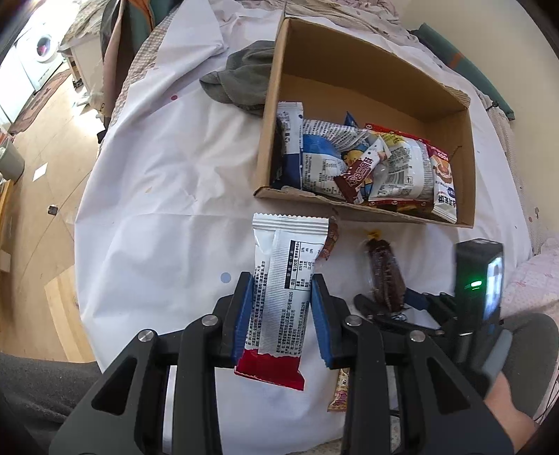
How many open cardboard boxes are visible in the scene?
There is one open cardboard box.

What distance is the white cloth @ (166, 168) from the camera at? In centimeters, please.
Maybe 22.5 cm.

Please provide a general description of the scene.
A black gripper holds a white and red printed packet above a surface covered with a white cloth. Beyond it stands an open cardboard box containing several colourful packages, with a dark grey cloth lying beside it. A tiled floor is visible on the left.

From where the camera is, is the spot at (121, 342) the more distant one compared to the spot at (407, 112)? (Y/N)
N.

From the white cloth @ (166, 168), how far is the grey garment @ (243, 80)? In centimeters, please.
It comes to 16.0 cm.

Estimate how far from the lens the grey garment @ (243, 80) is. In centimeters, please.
I'd say 25.0 cm.

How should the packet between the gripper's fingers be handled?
Gently, without crushing or puncturing it.

